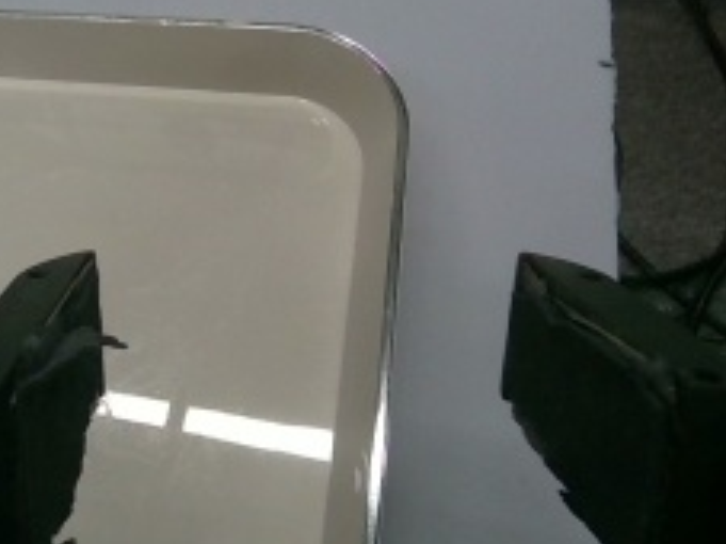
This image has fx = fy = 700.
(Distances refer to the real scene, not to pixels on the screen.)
The distance of point (x=113, y=516) from point (x=577, y=376) is about 96mm.
In camera coordinates, point (x=113, y=516) has a depth of 133mm.
When point (x=577, y=376) and point (x=292, y=36) are compared by camera distance, the farther is point (x=292, y=36).
